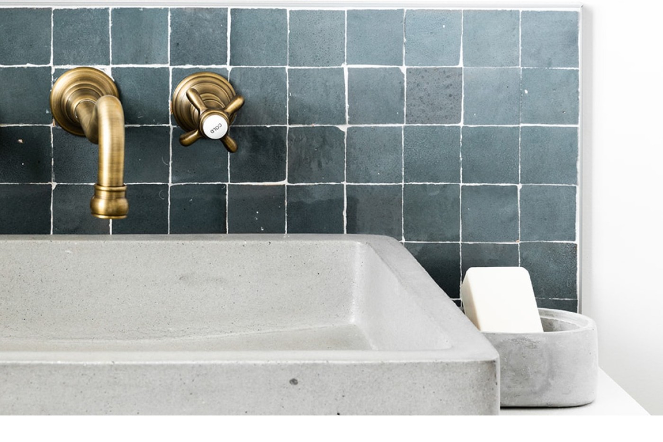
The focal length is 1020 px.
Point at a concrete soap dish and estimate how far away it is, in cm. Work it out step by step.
Position in the image: (550, 362)
Edges: (500, 383), (596, 342)
Span in pixels = √((596 − 500)² + (383 − 342)²) = 104 px
Physical span ≈ 7.6 cm
Distance from the camera = focal length × physical span / span in pixels = 1020 × 7.6 / 104 = 74.5 cm
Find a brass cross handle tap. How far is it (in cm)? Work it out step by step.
Position in the image: (205, 108)
Edges: (194, 74), (228, 150)
Span in pixels = √((228 − 194)² + (150 − 74)²) = 83 px
Physical span ≈ 7.6 cm
Distance from the camera = focal length × physical span / span in pixels = 1020 × 7.6 / 83 = 93.4 cm
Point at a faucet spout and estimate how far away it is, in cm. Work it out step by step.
Position in the image: (99, 127)
Edges: (77, 68), (120, 218)
Span in pixels = √((120 − 77)² + (218 − 68)²) = 156 px
Physical span ≈ 12.5 cm
Distance from the camera = focal length × physical span / span in pixels = 1020 × 12.5 / 156 = 81.7 cm
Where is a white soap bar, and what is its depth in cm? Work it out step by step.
Position in the image: (500, 300)
Edges: (464, 279), (542, 327)
Span in pixels = √((542 − 464)² + (327 − 279)²) = 92 px
Physical span ≈ 7.2 cm
Distance from the camera = focal length × physical span / span in pixels = 1020 × 7.2 / 92 = 79.8 cm
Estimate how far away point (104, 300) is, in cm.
85.2
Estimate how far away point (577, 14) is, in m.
0.963
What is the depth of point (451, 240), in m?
0.975
